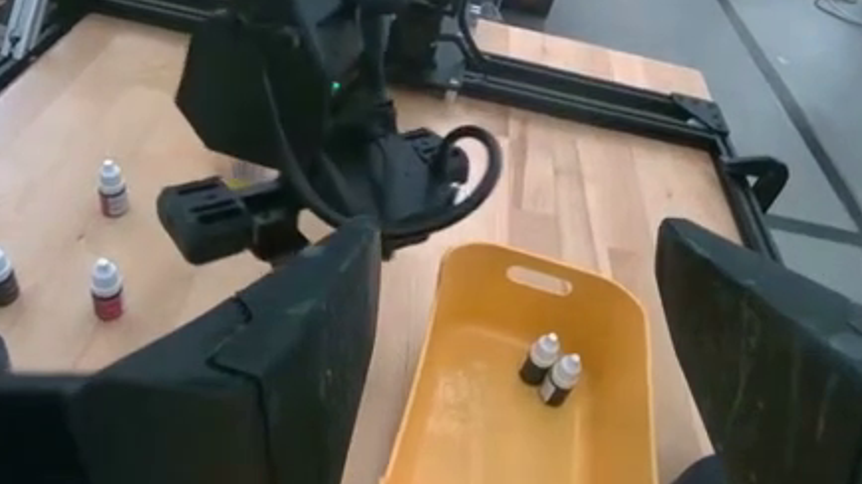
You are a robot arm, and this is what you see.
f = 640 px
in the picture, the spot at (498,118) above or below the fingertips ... Above.
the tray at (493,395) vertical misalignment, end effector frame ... Down by 26.2 cm.
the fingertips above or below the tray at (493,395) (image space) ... Above.
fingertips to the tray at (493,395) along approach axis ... 26.3 cm.
